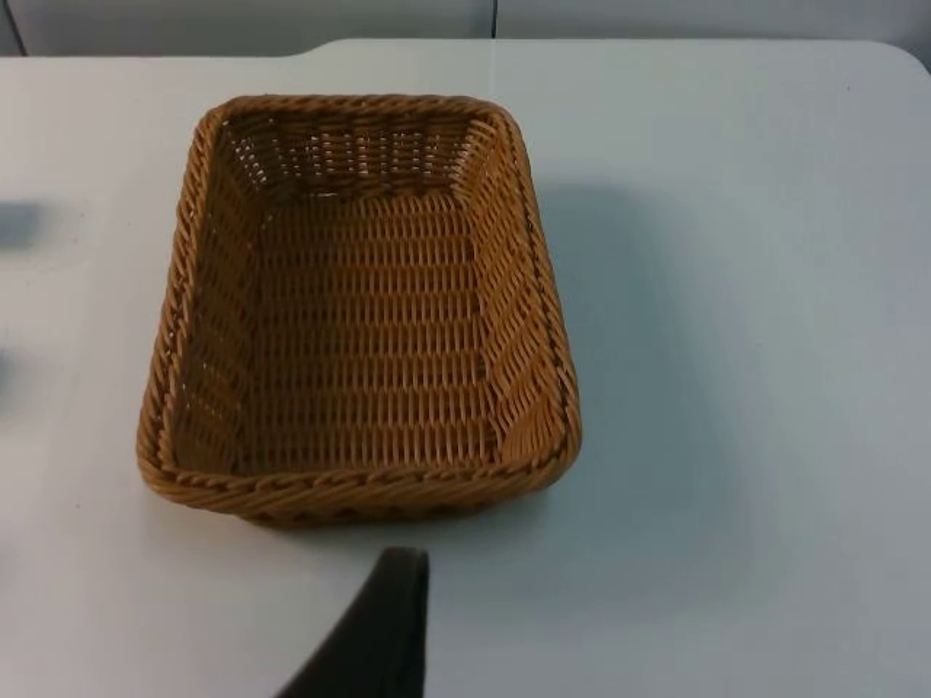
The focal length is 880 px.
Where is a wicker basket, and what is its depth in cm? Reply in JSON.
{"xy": [360, 362], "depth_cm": 49.5}
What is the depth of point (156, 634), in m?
0.396
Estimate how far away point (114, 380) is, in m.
0.489
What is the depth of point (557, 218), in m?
0.588
